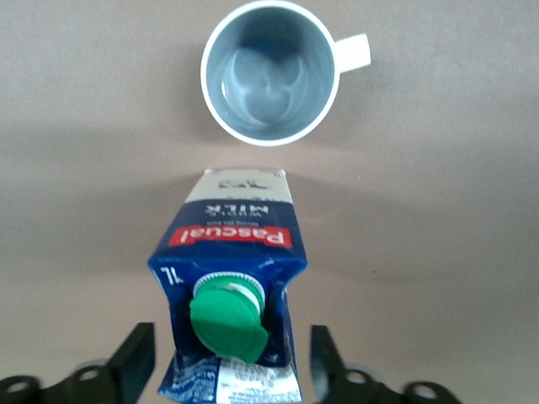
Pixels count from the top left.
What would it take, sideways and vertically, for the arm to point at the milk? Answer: 0.1 in to the right and 1.5 in up should do it.
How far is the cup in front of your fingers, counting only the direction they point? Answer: 5.7 in in the pointing direction.
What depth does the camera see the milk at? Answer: Roughly 5.8 in.
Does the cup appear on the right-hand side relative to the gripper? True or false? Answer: True
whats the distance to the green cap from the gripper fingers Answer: That's about 1.2 in.
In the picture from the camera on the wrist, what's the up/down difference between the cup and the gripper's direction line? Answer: Around 6.9 in up, I think.
